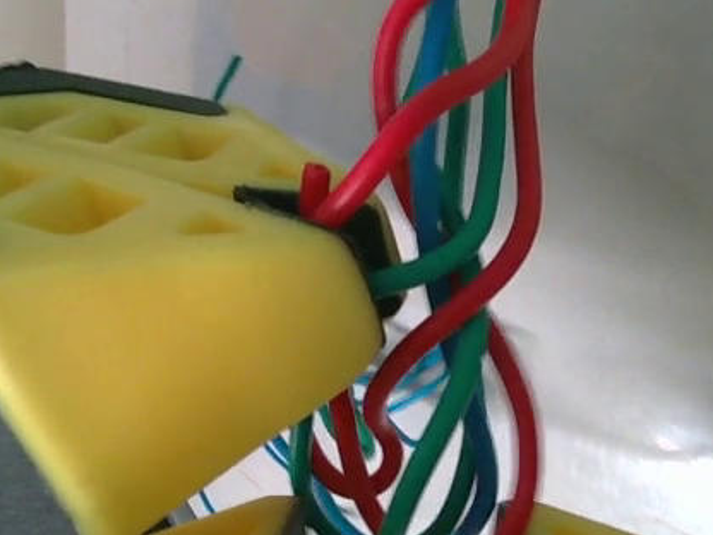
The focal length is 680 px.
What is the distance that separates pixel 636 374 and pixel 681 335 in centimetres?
1.2

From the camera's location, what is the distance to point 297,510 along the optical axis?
85mm

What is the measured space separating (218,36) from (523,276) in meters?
0.189

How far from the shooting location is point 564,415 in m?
0.130

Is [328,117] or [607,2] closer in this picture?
[607,2]

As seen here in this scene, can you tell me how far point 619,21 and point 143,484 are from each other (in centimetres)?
10.5

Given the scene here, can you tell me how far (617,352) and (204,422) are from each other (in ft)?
0.265

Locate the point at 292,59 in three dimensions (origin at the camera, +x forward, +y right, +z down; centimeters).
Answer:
(22.2, -2.1, -6.8)

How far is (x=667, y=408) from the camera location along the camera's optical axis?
11.1 cm

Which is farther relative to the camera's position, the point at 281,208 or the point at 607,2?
the point at 607,2

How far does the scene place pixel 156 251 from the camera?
64mm

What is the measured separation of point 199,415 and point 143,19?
1.150 feet

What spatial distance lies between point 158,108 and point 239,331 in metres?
0.046

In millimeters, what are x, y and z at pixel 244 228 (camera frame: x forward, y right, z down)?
(69, -11, -4)

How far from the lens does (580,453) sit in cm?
12.7

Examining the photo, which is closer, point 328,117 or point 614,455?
point 614,455

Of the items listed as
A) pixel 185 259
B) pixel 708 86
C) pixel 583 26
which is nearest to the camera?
pixel 185 259

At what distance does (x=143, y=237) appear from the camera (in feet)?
0.217

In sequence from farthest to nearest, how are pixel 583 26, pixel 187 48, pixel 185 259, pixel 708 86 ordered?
pixel 187 48 > pixel 583 26 > pixel 708 86 > pixel 185 259

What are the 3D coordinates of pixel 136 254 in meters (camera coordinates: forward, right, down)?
(0.063, -0.020, -0.001)

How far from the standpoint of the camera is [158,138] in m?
0.090

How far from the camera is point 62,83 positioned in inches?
4.13

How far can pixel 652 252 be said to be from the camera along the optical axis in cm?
11.2
